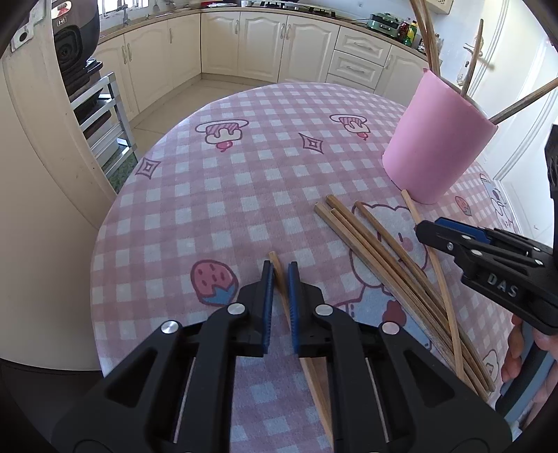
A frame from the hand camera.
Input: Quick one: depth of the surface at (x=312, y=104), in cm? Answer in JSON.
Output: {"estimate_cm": 24.0}
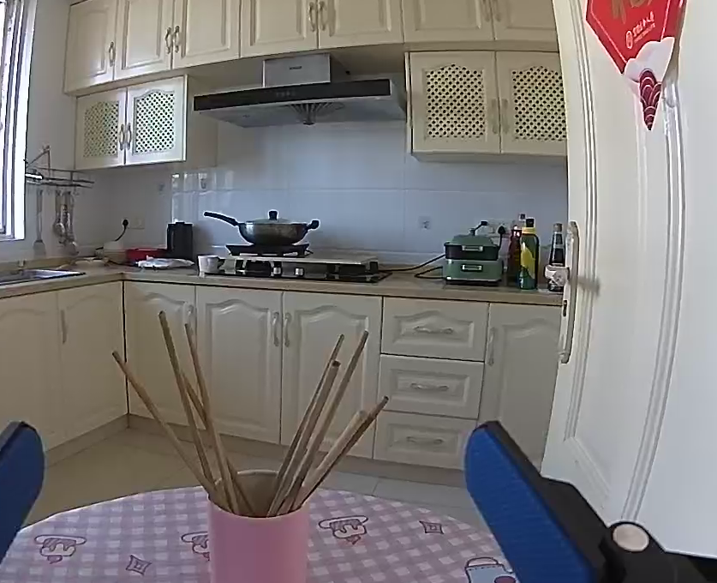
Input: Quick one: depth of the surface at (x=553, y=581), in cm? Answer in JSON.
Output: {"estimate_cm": 7.7}
